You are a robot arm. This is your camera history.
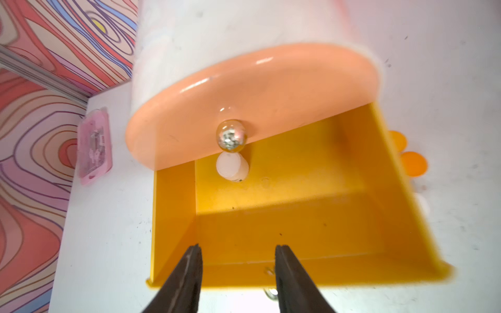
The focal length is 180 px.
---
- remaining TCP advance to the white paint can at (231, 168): 123 millimeters
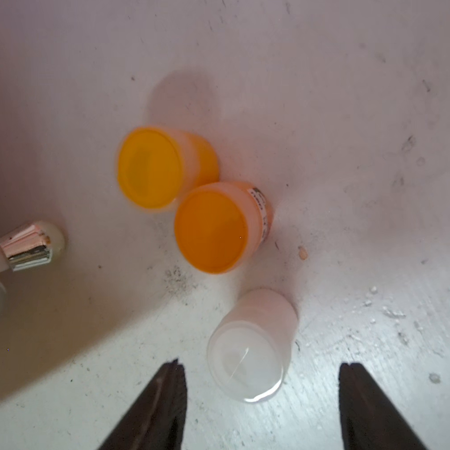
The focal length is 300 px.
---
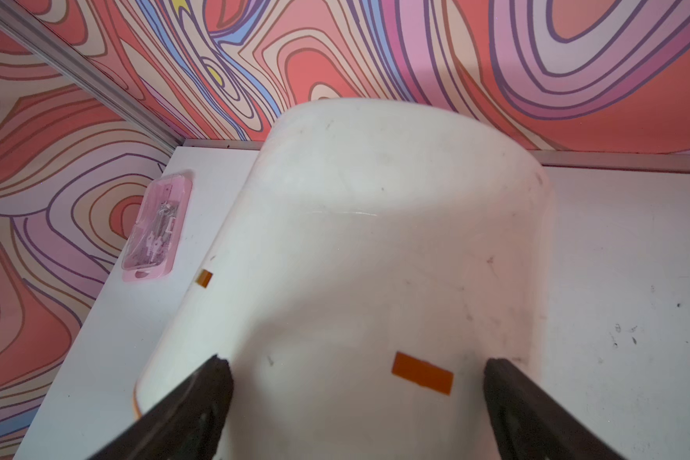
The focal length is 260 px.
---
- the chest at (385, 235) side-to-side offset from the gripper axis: right 10 millimeters
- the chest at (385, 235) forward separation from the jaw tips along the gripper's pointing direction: 38 millimeters
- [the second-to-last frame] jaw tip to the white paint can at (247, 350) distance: 27 millimeters
